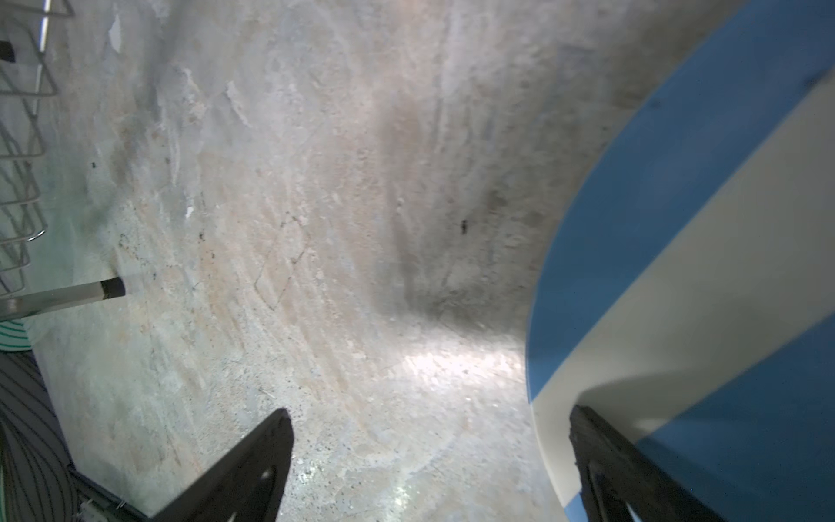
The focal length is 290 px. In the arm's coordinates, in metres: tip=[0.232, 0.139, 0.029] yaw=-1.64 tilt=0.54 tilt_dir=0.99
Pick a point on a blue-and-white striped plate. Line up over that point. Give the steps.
Blue-and-white striped plate: pixel (677, 225)
Where the gripper would land: (455, 380)
Offset right in the picture ≈ 0.059 m
Offset up in the picture ≈ 0.061 m
Picture right, in the arm's axes = (cos(yaw), sin(yaw)) = (cos(-1.64), sin(-1.64)) = (-0.069, -0.998)
Picture up, in the arm's axes = (-sin(yaw), cos(yaw)) = (0.998, -0.069)
Move = offset right × picture right + offset up × picture up = 0.059 × (-0.069, -0.998) + 0.061 × (0.998, -0.069) = (0.057, -0.063) m
Goal = tip + move = (0.232, 0.139) + (0.057, -0.063) = (0.289, 0.076) m
Distance to move = √(0.057² + (-0.063)²) = 0.085 m
Lined up before the move (within 0.02 m)? 0.085 ≥ 0.02, so no
